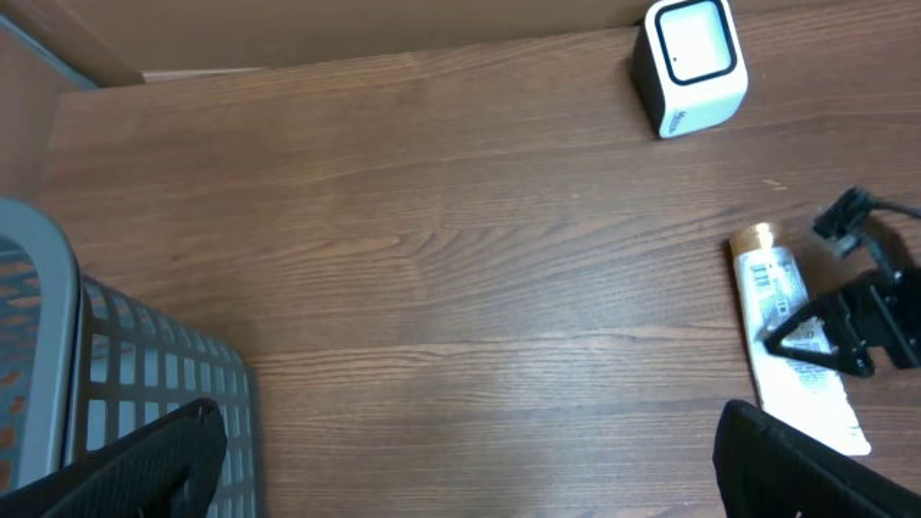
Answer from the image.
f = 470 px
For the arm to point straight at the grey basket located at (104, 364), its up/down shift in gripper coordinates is 101 millimeters down.
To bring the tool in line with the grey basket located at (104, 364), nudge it left.
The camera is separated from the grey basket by 269 millimeters.
